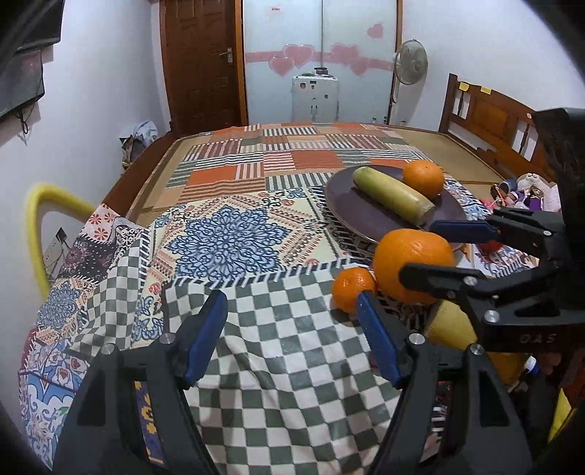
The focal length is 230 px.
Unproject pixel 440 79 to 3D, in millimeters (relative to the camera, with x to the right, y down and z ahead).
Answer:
(1186, -1265, 1189)

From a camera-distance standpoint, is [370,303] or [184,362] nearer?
[184,362]

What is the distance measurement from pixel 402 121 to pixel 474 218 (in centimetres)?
213.5

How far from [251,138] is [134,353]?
3.613 feet

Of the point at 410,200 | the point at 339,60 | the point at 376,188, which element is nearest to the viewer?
the point at 410,200

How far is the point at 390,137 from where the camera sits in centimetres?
108.3

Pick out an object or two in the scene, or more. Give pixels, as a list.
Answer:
- wooden headboard (485, 120)
- yellow foam hoop (36, 226)

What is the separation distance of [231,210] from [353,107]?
2153mm

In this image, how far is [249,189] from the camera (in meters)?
0.669

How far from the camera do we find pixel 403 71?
1251mm

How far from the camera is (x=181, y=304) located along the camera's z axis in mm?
174

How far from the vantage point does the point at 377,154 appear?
34.84 inches

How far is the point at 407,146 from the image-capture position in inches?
39.64

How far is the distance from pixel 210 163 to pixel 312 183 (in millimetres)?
432

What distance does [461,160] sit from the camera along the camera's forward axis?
96.8 centimetres

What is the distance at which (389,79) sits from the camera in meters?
1.717

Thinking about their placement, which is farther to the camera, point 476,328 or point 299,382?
point 299,382

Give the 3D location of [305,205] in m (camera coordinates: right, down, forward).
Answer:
(0.015, -0.039, 0.292)
